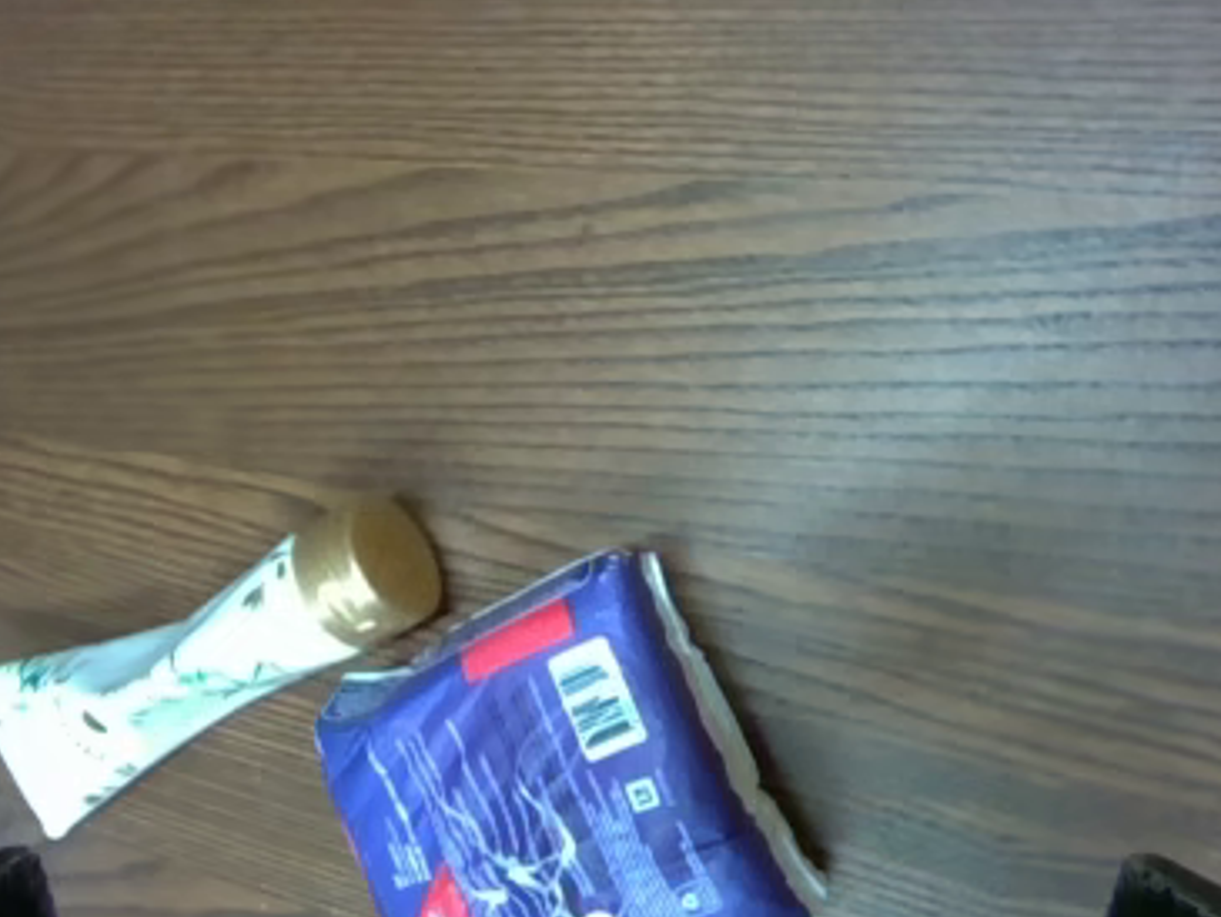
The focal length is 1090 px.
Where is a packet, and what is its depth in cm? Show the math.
Pixel: (556, 794)
Opposite edges: (373, 901), (743, 737)
Apparent size = sqrt((743 - 373)^2 + (901 - 737)^2) = 405 px
Actual size ≈ 12.8 cm
Distance = focal length * actual size / apparent size = 1090 * 12.8 / 405 = 34.4 cm
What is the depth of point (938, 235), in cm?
33.3
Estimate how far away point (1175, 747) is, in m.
0.316
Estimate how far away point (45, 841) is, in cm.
46.4
